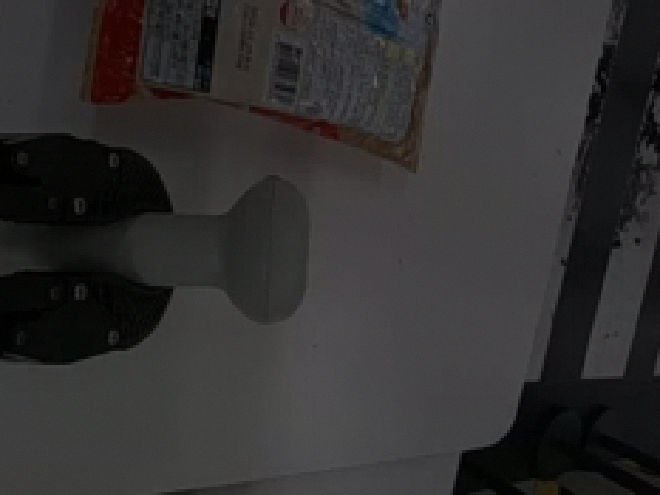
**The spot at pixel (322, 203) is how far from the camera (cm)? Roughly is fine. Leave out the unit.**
33

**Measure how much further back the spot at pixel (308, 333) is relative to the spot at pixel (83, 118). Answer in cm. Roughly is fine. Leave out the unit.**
10

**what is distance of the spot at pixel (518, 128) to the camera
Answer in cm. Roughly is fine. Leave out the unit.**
43

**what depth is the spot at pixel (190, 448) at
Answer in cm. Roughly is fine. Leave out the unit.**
30

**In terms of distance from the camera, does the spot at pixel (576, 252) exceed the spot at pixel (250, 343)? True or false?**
true

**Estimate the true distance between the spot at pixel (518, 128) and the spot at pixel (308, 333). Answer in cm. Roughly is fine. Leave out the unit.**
28

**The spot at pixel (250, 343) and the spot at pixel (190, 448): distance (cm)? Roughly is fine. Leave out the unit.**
8

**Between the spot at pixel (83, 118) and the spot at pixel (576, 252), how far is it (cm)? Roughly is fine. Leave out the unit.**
204

